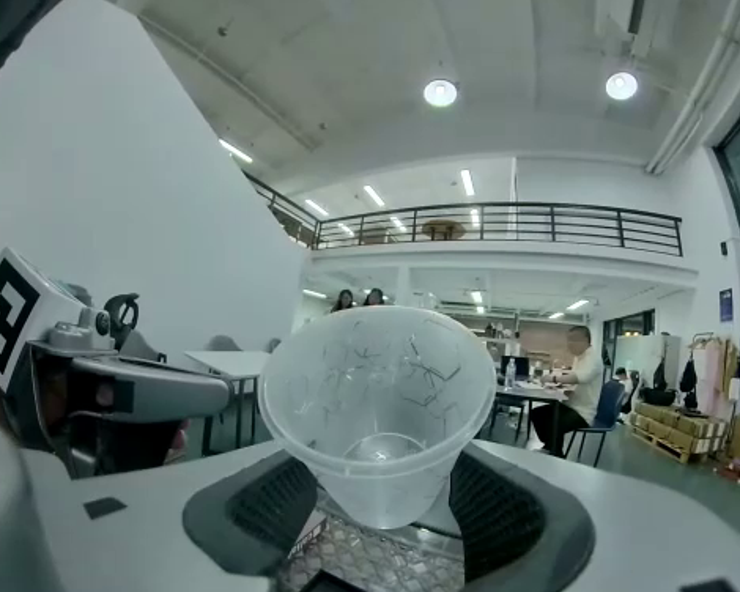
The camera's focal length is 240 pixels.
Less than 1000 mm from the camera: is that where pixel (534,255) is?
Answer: No.
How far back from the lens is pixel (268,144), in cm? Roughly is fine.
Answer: It's about 588 cm away.
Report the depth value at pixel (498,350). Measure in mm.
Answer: The depth is 6925 mm.
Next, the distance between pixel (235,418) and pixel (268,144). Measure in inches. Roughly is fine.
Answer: Just about 268 in.
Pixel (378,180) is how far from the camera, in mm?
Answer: 6649 mm or so.
